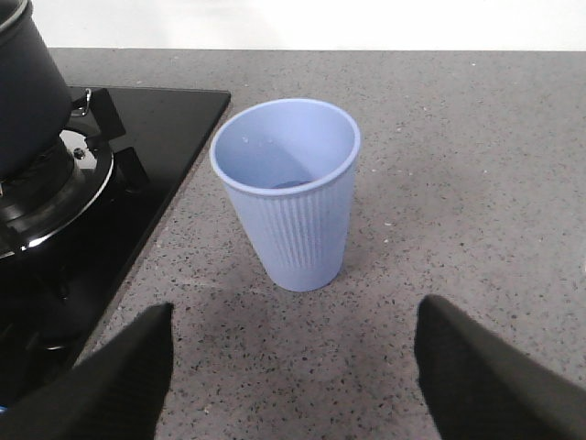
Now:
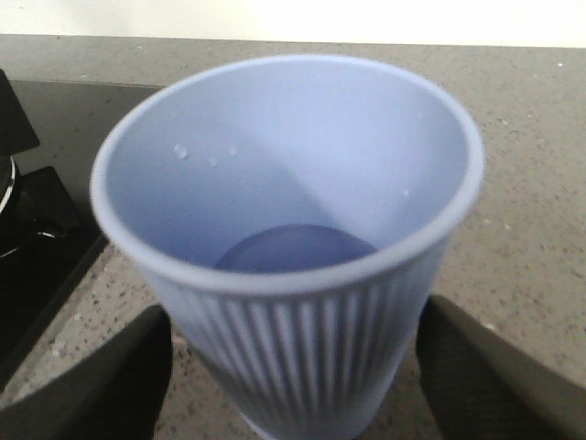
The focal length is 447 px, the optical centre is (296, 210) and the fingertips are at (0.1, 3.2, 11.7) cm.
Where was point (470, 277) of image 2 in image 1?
[383, 201]
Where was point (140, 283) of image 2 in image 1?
[199, 211]
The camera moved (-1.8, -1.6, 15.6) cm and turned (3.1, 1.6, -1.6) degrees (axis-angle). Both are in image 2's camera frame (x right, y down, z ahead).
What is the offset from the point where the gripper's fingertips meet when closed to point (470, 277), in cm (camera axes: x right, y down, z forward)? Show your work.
Same point in image 1: (383, 201)
Lens distortion: small
Without the rotation = (383, 201) rotated by (-3.1, -1.6, 1.6) degrees = (370, 227)
Disparity in x = 370 − 470 = -100 px
Pixels from centre = 370 − 296 = 74 px
Depth = (focal length × move right − pixels from centre × move ahead) / disparity = (447 × (-1.8) − 74 × 15.6) / (-100) = (-804.6 − 1154.4) / (-100) = -1959 / (-100) = 19.6 cm
Right of the camera = (x − centre x) × depth / focal length = (470 − 296) × 19.6 / 447 = 7.6 cm
Down from the camera = (y − centre y) × depth / focal length = (277 − 210) × 19.6 / 447 = 2.9 cm
From the fingertips = (right, down, depth) − fingertips = (7.6, 2.9, 19.6) − (0.1, 3.2, 11.7) = (7.5, -0.3, 7.9) cm
Between the fingers? no
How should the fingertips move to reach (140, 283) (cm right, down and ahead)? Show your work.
Same point in image 1: (199, 211)
Lens distortion: small
Without the rotation = (199, 211) rotated by (-3.1, -1.6, 1.6) degrees = (185, 232)
Disparity in y = 232 − 283 = -51 px
Pixels from centre = 232 − 210 = 22 px
Depth = (focal length × move down − pixels from centre × move ahead) / disparity = (447 × (-1.6) − 22 × 15.6) / (-51) = (-715.2 − 343.2) / (-51) = -1058.4 / (-51) = 20.8 cm
Right of the camera = (x − centre x) × depth / focal length = (140 − 296) × 20.8 / 447 = -7.3 cm
Down from the camera = (y − centre y) × depth / focal length = (283 − 210) × 20.8 / 447 = 3.4 cm
From the fingertips = (right, down, depth) − fingertips = (-7.3, 3.4, 20.8) − (0.1, 3.2, 11.7) = (-7.4, 0.2, 9.1) cm
Between the fingers? no
